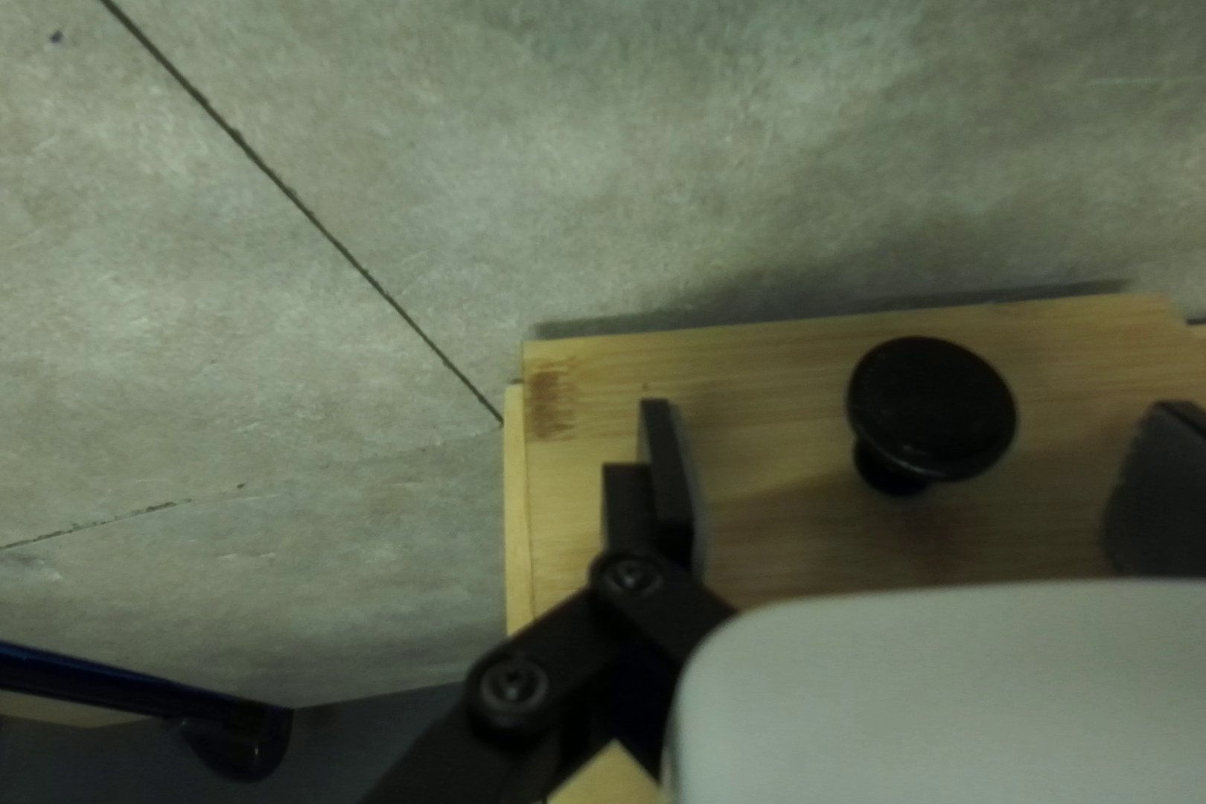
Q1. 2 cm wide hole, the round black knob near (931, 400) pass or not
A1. Nope.

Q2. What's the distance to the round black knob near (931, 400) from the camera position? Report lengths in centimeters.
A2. 15.3

